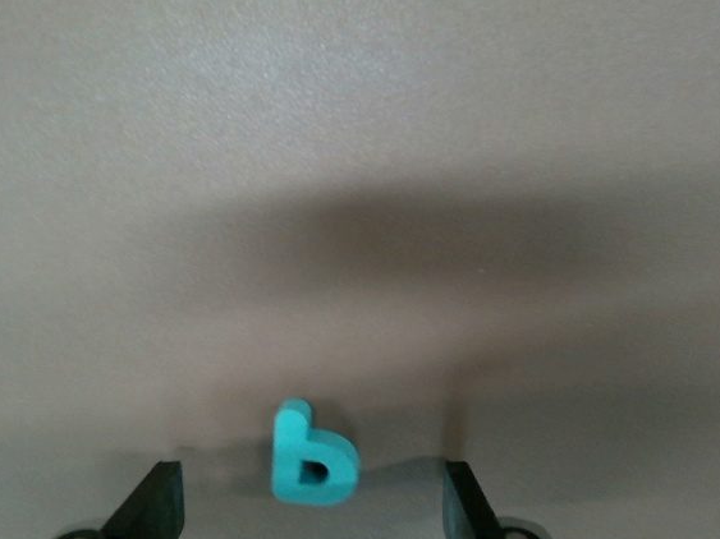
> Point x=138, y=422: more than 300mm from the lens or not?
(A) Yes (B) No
(B) No
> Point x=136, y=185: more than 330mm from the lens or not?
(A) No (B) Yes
(A) No
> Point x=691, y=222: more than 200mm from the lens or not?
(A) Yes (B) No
(B) No
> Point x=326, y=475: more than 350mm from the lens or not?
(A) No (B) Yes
(A) No
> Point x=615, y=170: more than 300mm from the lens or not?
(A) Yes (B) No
(B) No
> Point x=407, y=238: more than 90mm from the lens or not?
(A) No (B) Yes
(B) Yes
